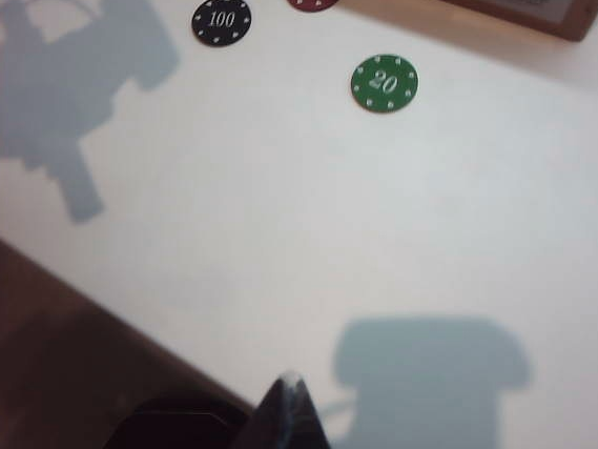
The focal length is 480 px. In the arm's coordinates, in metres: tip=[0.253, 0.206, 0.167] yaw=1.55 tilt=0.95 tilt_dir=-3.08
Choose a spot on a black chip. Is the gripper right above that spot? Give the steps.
Black chip: at (221, 20)
Spot straight below the gripper: (350, 391)
Gap right in the picture ≈ -0.082 m
Gap up in the picture ≈ 0.216 m
Picture right, in the arm's axes = (cos(yaw), sin(yaw)) = (cos(1.55), sin(1.55)) = (0.021, 1.000)
Picture up, in the arm's axes = (-sin(yaw), cos(yaw)) = (-1.000, 0.021)
Move = gap right × picture right + gap up × picture up = -0.082 × (0.021, 1.000) + 0.216 × (-1.000, 0.021) = (-0.218, -0.077) m
New position = tip + move = (0.253, 0.206) + (-0.218, -0.077) = (0.035, 0.129) m
Distance to move = √((-0.218)² + (-0.077)²) = 0.231 m
Lined up (within 0.02 m)? 0.231 ≥ 0.02, so no
